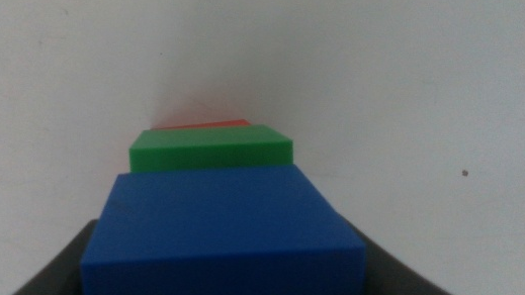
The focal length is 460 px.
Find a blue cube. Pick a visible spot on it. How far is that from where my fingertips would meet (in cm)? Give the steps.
Where the fingertips would meet: at (225, 248), depth ≈ 11.9 cm
Blue cube: at (223, 242), depth ≈ 9.3 cm
Forward = object depth - fingertip depth = 9.3 - 11.9 = -2.6 cm
Right of the fingertips ≈ -0.1 cm
Down from the fingertips ≈ -0.7 cm
Distance = √(forward² + right² + down²) = √((-2.6)² + (-0.1)² + (-0.7)²) = 2.7 cm
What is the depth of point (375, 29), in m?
0.238
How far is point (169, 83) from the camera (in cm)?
23.7
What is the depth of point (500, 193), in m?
0.249
